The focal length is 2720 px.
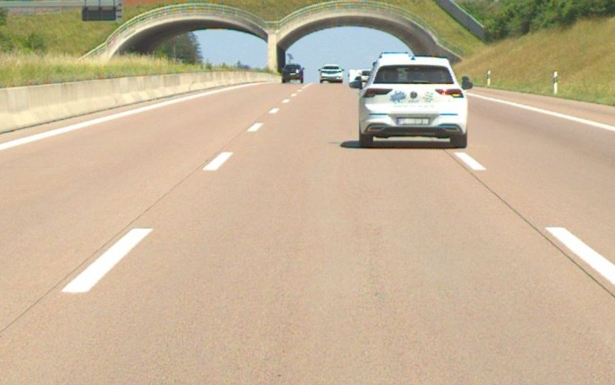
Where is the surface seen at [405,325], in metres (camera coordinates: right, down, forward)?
(0.54, 0.72, 14.96)

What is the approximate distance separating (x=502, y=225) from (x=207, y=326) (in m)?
8.70

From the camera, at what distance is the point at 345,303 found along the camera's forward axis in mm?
16156

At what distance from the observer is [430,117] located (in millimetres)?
41143

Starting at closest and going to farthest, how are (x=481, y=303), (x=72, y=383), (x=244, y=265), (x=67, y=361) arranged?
(x=72, y=383), (x=67, y=361), (x=481, y=303), (x=244, y=265)

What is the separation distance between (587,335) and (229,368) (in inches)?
95.5

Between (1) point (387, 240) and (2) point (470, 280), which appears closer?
(2) point (470, 280)

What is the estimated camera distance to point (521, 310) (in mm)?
15809

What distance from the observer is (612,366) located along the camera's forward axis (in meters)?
13.1

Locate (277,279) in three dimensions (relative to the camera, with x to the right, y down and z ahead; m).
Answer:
(-0.20, 0.56, 17.94)

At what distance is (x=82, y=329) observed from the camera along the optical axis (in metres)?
14.7

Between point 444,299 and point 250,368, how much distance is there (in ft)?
12.3

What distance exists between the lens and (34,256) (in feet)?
64.5

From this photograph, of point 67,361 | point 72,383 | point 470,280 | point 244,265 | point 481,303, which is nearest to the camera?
point 72,383

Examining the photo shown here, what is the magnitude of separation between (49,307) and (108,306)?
1.14ft

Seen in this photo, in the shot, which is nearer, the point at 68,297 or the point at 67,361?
the point at 67,361

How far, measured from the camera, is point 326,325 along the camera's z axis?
14.9 meters

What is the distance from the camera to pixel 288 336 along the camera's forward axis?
14347 mm

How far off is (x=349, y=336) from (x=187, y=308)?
179 centimetres

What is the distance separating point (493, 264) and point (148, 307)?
394 centimetres

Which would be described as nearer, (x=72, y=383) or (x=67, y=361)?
(x=72, y=383)

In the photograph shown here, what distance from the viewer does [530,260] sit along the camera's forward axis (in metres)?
19.5

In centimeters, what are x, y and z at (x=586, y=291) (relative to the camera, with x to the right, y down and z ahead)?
(174, 62, 1703)
